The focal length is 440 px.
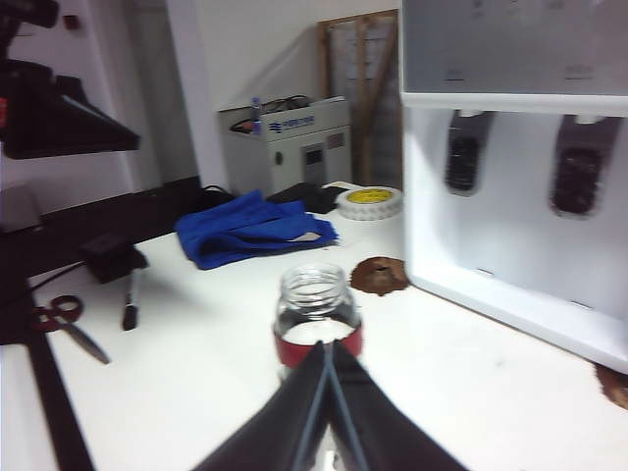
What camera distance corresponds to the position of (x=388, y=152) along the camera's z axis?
2.090 meters

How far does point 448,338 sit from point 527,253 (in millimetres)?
118

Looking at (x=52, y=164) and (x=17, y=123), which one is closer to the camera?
(x=17, y=123)

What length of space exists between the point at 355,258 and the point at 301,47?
195.3 cm

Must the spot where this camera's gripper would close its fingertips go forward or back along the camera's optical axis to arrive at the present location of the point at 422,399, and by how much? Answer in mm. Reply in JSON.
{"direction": "forward", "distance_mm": 271}

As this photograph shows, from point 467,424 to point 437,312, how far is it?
0.506ft

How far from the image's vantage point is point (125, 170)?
12.053 ft

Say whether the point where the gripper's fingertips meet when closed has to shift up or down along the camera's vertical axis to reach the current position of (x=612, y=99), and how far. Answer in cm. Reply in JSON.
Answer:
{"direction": "up", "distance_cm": 12.8}

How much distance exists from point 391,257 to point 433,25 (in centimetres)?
31.1

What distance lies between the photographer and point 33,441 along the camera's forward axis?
37.3cm

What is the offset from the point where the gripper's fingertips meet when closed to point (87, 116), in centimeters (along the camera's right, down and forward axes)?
(-15.1, -11.9, 21.3)

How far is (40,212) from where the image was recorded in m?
3.473

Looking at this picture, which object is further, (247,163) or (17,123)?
(247,163)

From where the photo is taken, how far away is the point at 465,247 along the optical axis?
510mm

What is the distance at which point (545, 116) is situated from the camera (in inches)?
14.92

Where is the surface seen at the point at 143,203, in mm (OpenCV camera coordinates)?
(-1404, -248, 3572)

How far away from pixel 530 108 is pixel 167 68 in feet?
12.078

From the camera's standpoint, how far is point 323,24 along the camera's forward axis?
7.279ft

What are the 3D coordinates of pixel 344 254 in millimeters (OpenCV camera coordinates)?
(36, 29, 642)

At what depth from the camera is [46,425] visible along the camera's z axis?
1.277 ft

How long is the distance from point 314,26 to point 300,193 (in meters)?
1.740

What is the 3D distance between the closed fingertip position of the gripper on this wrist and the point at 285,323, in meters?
0.210

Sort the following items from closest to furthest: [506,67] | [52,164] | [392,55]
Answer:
[506,67], [392,55], [52,164]

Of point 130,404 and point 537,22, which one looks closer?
point 537,22

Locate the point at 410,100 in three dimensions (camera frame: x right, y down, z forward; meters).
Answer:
(0.087, -0.129, 0.429)

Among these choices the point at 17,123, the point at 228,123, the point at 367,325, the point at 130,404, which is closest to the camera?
the point at 17,123

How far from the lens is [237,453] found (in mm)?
65
